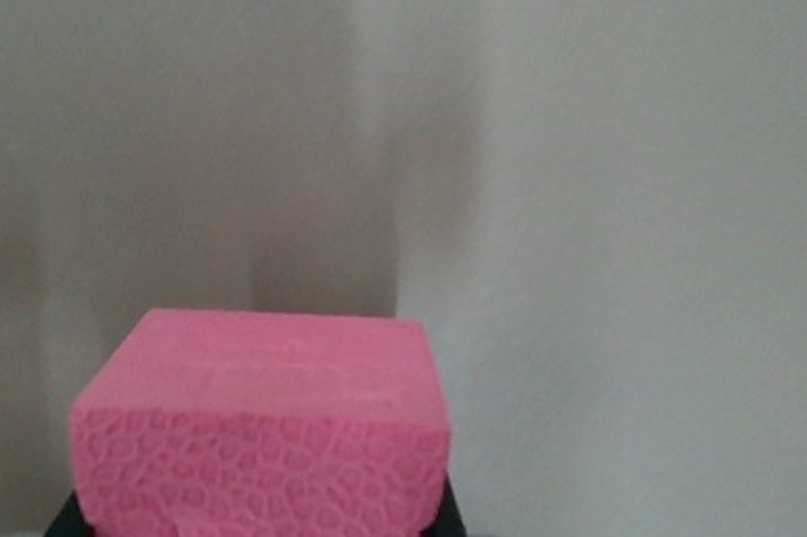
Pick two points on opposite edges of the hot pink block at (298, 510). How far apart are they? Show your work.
Actual span: about 5.7 cm
Edge pixels: (82, 510), (434, 510)
Apparent span = 434 - 82 = 352 px
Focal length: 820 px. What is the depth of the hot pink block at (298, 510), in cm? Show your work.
Distance from the camera = focal length * actual span / apparent span = 820 * 5.7 / 352 = 13.3 cm
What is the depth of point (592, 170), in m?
0.194
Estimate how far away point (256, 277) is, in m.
0.197
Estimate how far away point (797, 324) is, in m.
0.203
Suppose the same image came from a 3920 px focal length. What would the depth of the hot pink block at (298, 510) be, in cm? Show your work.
Distance from the camera = focal length * actual span / apparent span = 3920 * 5.7 / 352 = 63.5 cm
